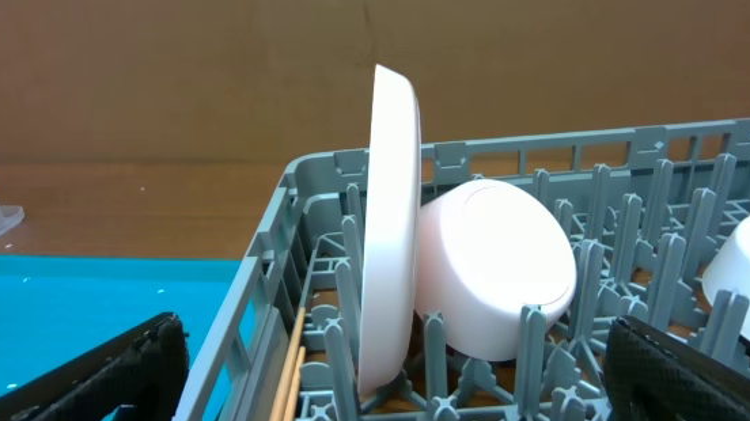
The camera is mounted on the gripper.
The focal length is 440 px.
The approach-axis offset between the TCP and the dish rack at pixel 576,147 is 30 centimetres.
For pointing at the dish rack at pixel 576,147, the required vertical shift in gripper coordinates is down.
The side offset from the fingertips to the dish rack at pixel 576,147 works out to 16 centimetres to the right.
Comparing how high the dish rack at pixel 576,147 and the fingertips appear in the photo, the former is higher.
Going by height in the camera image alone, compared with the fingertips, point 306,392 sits lower.
